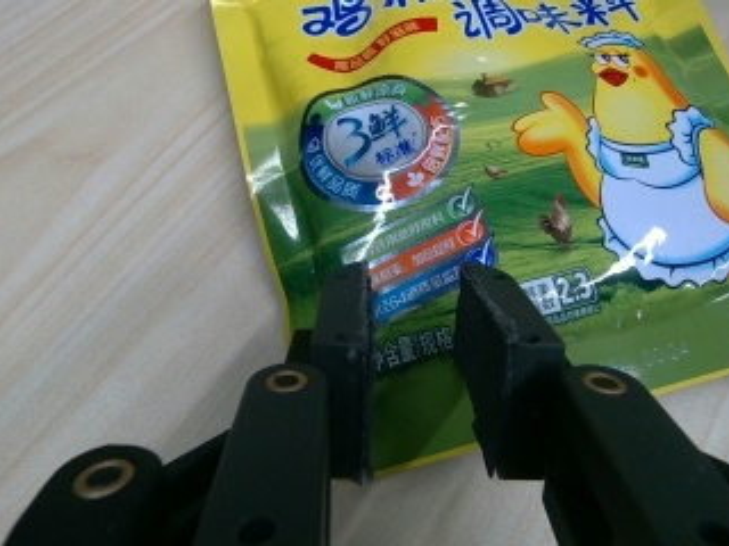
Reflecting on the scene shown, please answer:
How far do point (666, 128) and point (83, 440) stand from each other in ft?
0.56

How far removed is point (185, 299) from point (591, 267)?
0.10m

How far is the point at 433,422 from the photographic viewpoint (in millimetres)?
96

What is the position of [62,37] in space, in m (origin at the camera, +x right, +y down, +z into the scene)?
(-0.099, -0.078, 0.163)

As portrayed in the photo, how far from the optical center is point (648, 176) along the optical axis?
12.7 centimetres

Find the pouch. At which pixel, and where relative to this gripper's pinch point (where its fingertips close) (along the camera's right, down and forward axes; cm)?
(525,160), offset (3.0, -3.6, 1.2)

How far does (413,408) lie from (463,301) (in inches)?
0.91

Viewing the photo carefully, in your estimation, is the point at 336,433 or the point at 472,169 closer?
the point at 336,433

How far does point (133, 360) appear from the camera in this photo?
0.13 m

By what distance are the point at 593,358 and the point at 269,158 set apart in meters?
0.10

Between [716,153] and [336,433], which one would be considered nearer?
[336,433]

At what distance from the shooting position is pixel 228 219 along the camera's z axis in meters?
0.14

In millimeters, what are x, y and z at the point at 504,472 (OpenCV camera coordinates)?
(22, 31, 76)

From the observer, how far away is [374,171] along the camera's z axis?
0.414ft

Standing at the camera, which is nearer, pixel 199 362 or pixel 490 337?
pixel 490 337

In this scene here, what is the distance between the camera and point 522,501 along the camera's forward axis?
11.8 cm

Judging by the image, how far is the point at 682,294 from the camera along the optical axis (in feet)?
0.39

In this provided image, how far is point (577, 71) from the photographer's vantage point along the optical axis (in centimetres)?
13.8
